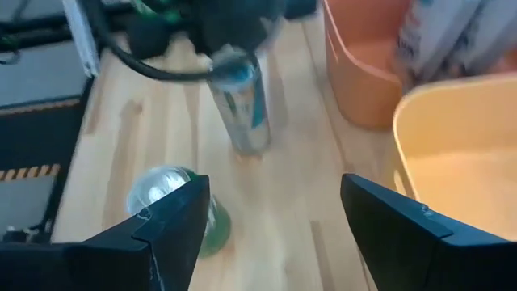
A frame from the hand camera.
Q1. From the tips of the fingers, how far forward along the approach axis is the pale blue can at column 242, row 109 (centimeters)?
A1. 17.4 cm

Q2. Move the jaws to point at the green can at column 216, row 232: how far each way (centimeters)?
A2. left 5.0 cm, then down 11.3 cm

Q3. From the wrist camera, does the pale blue can at column 242, row 109 show up left or right of the gripper?
A3. left

Q4. How much reach is still needed along the approach axis to get level with the green can at column 216, row 232 (centimeters)?
A4. 11.2 cm

